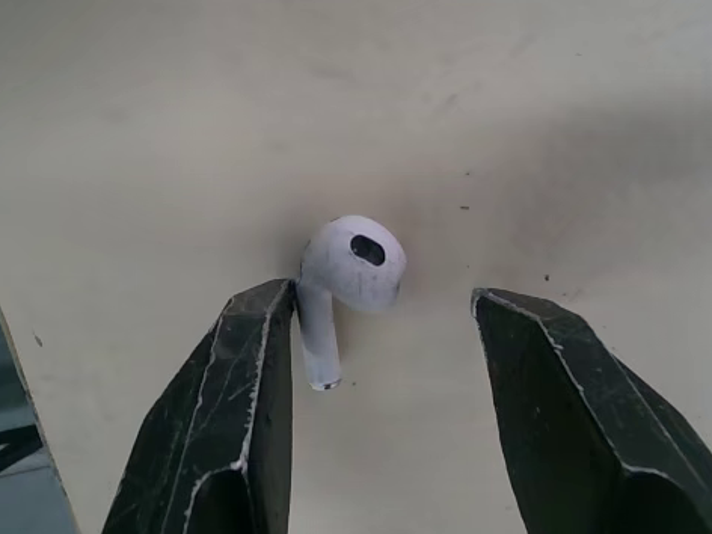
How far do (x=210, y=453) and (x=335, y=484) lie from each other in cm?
4.5

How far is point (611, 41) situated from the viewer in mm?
91

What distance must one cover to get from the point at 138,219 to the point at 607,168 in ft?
0.257

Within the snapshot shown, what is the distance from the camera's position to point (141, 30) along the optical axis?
0.090 metres

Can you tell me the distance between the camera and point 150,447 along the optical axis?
0.205 ft

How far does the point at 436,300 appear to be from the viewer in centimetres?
10.1

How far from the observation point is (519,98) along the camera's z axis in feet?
0.307

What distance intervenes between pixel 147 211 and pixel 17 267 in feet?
0.079

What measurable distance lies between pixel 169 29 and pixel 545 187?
66 millimetres

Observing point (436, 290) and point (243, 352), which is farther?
point (436, 290)

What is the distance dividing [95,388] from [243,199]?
0.138ft

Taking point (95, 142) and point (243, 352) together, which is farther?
point (95, 142)

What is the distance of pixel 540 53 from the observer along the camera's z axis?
92 millimetres

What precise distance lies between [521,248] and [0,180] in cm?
8.7

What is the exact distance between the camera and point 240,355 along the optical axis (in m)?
0.072

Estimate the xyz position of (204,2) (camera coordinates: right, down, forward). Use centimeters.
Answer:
(-2.4, -4.1, 9.0)

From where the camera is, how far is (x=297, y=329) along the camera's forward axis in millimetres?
101

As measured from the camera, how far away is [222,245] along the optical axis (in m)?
0.097

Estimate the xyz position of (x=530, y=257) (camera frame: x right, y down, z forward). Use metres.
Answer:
(0.030, -0.002, 0.101)

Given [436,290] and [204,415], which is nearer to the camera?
[204,415]

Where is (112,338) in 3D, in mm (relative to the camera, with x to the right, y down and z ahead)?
(-42, 12, 100)
